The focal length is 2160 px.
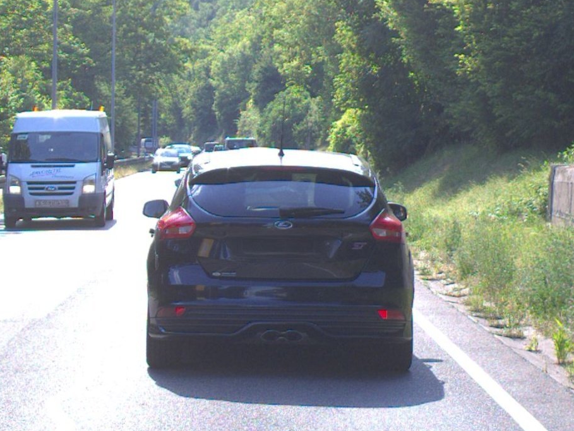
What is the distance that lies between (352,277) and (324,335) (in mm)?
454

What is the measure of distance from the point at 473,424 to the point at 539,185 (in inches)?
1058

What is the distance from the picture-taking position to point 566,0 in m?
43.3

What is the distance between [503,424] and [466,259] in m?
16.1

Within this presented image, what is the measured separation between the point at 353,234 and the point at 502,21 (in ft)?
107

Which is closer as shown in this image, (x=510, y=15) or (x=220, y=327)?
(x=220, y=327)

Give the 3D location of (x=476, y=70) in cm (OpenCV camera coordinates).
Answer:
(455, -346, 5199)

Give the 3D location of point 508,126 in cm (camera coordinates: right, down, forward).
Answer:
(523, -209, 5101)

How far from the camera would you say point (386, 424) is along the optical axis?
11689 millimetres

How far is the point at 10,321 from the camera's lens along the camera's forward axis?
18.3 metres

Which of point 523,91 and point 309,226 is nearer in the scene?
point 309,226

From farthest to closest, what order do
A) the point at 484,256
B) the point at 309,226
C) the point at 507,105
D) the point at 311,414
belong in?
the point at 507,105 > the point at 484,256 > the point at 309,226 > the point at 311,414

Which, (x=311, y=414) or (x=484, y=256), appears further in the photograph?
(x=484, y=256)

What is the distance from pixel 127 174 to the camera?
1744 inches

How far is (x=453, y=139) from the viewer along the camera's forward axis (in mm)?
61468

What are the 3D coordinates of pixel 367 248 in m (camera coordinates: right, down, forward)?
(0.51, 0.21, 13.69)

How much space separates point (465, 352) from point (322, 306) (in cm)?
248

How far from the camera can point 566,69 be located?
43818 mm

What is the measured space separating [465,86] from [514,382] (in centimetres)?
4037

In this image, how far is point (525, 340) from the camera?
17122 millimetres

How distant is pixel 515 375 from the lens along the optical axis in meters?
14.3

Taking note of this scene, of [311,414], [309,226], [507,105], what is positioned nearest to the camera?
[311,414]

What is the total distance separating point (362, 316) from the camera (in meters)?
13.5
